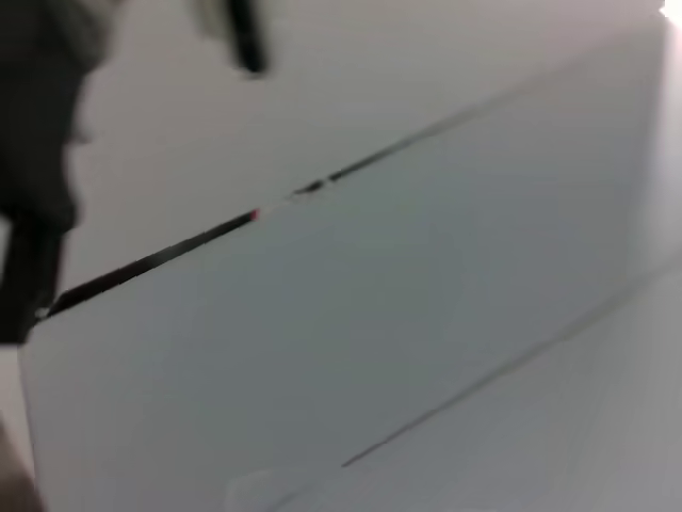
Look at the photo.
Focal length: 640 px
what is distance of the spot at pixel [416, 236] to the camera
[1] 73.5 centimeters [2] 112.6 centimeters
1

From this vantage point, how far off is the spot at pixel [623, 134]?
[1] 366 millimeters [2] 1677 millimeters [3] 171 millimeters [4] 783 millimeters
4

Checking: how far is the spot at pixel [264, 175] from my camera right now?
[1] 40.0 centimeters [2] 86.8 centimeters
2

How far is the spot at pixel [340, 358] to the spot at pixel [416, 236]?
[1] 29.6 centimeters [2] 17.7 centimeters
2

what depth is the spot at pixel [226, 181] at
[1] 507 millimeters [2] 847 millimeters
2

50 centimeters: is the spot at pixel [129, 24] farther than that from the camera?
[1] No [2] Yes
2

